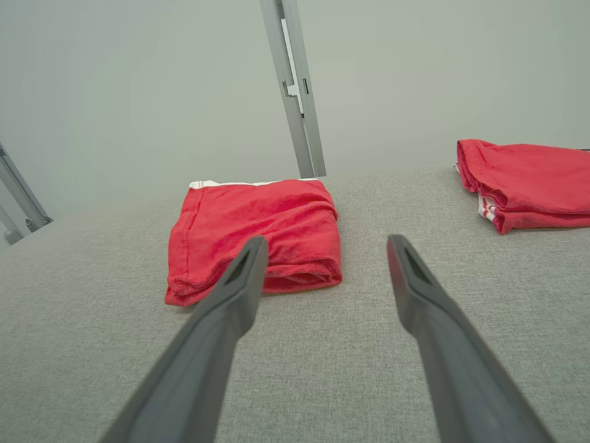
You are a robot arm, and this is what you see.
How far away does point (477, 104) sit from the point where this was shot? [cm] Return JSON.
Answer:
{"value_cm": 68.0}
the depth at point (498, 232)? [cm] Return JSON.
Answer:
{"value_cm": 28.5}
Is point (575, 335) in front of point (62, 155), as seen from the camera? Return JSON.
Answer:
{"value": true}
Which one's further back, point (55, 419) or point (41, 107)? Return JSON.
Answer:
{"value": "point (41, 107)"}
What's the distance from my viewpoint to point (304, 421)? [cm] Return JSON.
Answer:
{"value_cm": 19.2}
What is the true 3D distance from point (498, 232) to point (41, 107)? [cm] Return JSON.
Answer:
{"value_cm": 122.7}
